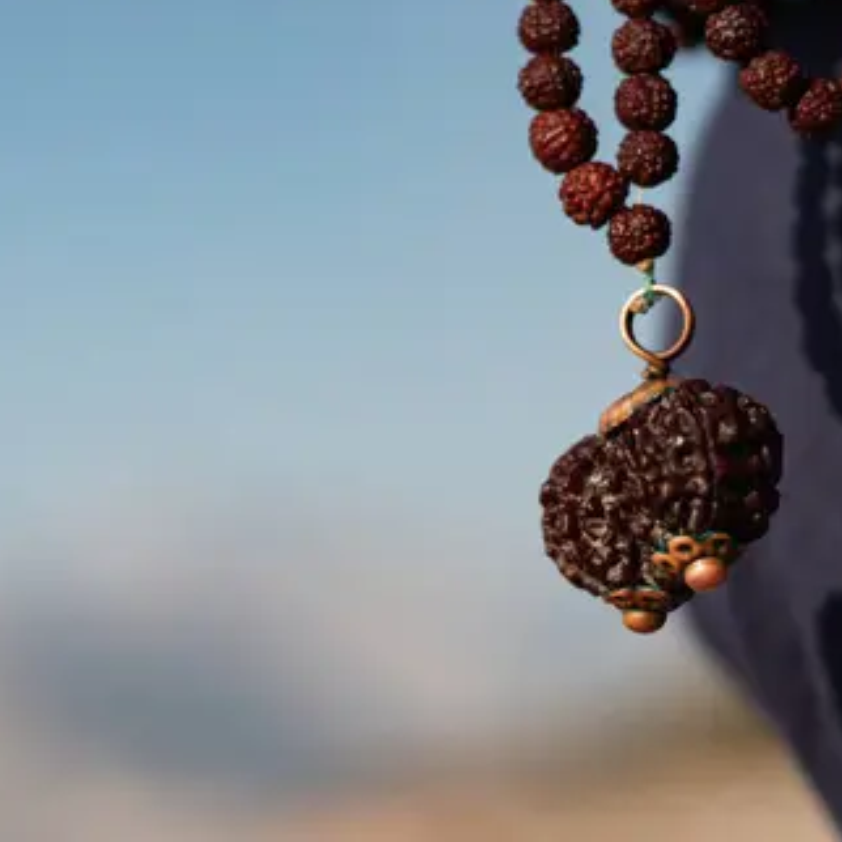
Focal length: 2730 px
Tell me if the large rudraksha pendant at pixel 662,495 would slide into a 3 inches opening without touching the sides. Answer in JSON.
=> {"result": true}
